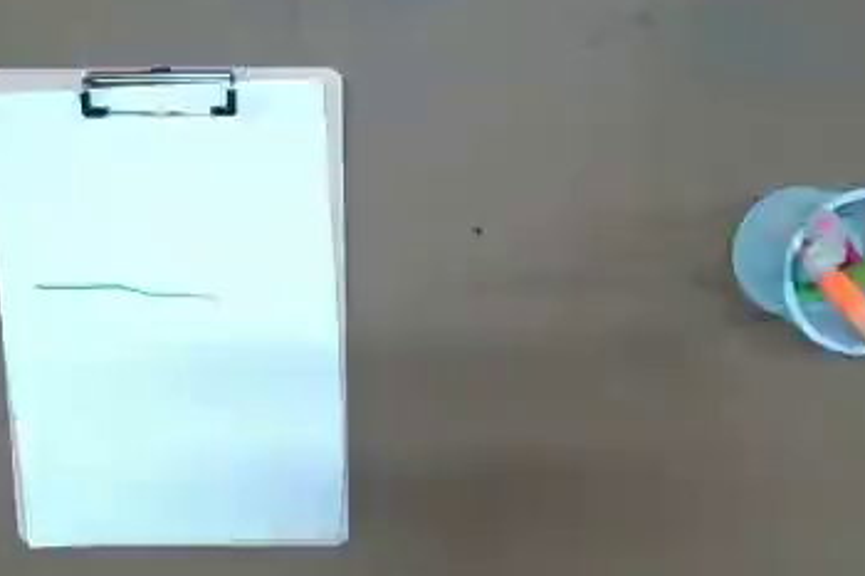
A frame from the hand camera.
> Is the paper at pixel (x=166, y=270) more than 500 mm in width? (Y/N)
N
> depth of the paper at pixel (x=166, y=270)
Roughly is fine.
The depth is 60 cm.
